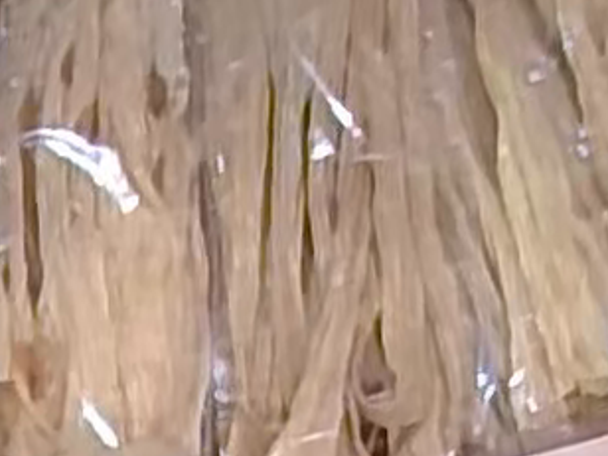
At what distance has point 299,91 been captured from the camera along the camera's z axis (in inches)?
23.82

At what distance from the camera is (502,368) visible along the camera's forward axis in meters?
0.587

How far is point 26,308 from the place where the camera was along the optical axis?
541mm

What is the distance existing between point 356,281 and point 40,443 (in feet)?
0.440

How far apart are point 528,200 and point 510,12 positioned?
93 mm

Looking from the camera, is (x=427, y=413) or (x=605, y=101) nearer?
(x=427, y=413)

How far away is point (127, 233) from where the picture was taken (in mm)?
591

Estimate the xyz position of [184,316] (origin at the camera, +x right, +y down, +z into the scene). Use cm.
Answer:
(-4.7, 3.5, 56.4)

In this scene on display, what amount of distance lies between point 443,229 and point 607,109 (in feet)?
0.277

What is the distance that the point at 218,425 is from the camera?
539 mm

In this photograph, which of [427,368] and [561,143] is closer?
[427,368]

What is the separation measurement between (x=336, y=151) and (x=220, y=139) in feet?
0.211

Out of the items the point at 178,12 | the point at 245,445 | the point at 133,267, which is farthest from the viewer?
the point at 178,12

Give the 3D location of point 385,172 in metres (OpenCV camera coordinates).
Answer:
(0.032, -0.022, 0.581)

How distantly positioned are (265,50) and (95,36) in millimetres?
77

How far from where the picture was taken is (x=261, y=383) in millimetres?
560

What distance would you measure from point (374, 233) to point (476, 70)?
0.450 feet

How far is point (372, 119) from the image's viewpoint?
0.604 metres

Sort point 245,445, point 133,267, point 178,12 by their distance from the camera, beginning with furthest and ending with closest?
point 178,12
point 133,267
point 245,445

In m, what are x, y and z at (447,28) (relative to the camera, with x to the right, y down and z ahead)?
(0.064, -0.091, 0.677)

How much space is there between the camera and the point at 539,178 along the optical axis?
617mm

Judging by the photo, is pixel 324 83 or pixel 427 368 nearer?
pixel 427 368

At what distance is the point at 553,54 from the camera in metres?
0.638
